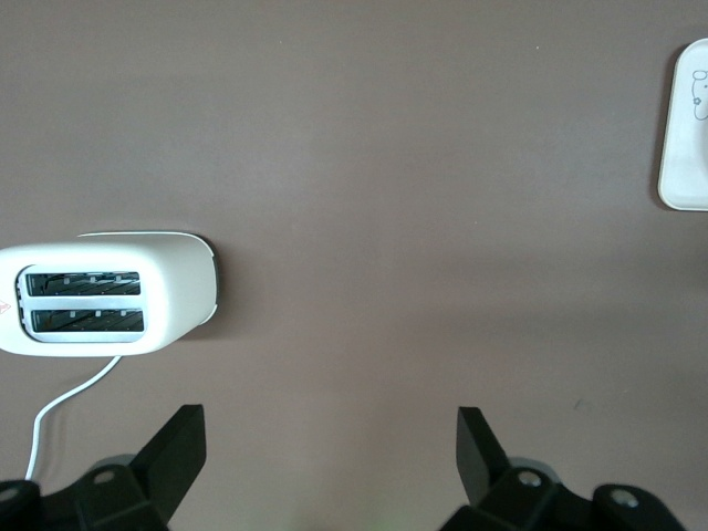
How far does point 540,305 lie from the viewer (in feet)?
2.035

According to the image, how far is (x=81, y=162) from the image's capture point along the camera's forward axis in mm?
604

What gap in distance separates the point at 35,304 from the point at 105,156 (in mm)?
236

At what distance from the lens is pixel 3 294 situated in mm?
467

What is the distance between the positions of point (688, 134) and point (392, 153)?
15.66 inches

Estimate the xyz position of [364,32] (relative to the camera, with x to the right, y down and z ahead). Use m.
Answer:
(0.009, -0.318, 0.570)

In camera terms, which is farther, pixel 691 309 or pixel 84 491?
pixel 691 309

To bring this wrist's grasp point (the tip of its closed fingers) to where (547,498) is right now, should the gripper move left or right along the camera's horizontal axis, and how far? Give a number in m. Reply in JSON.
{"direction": "right", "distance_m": 0.054}

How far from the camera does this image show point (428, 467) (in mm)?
662

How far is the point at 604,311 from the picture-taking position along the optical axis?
61.9 centimetres

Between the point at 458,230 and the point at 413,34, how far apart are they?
0.270 m

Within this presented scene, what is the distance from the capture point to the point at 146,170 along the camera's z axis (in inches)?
23.78

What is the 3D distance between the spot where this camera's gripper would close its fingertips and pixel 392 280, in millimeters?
462

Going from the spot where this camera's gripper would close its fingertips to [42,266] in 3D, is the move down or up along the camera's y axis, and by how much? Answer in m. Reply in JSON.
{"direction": "up", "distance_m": 0.067}

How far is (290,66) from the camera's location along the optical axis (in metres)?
0.579

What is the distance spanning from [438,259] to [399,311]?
94mm

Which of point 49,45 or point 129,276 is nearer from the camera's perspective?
point 129,276

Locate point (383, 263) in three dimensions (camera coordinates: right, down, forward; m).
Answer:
(0.037, -0.009, 0.616)

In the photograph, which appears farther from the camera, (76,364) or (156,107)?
(76,364)

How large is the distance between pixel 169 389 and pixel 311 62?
52.1cm

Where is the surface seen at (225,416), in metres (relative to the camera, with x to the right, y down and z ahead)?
(-0.204, 0.225, 0.657)

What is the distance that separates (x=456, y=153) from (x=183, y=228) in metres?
0.401

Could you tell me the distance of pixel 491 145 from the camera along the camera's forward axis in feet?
1.931

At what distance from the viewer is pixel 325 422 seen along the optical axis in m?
0.654

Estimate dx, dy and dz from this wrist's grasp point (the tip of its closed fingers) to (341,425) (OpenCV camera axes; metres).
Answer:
(-0.014, 0.175, 0.490)

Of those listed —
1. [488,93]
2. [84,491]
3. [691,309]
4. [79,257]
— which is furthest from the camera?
[691,309]

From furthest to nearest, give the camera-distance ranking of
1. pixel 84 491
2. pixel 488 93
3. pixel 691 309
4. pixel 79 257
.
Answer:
1. pixel 691 309
2. pixel 488 93
3. pixel 79 257
4. pixel 84 491
